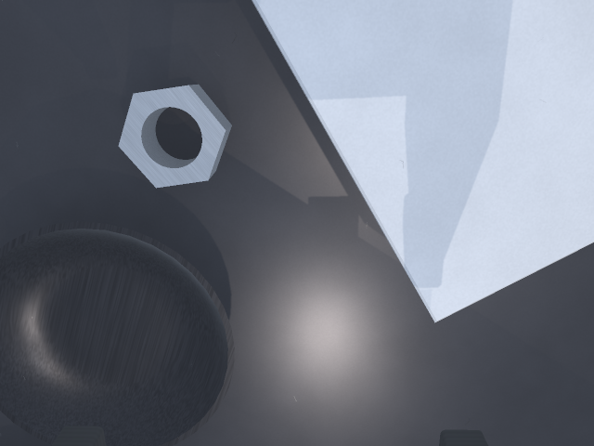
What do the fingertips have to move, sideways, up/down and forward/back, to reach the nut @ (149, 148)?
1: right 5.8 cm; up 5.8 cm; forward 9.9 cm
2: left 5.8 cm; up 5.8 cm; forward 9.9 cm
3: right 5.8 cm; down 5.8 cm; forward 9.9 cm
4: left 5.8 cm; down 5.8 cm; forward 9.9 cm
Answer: 2
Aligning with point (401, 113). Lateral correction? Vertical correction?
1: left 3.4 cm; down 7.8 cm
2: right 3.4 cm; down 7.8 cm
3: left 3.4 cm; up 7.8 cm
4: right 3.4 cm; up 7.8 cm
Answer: 4
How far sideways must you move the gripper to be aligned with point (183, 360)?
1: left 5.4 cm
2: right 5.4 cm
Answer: 1
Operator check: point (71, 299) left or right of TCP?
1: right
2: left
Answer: 2
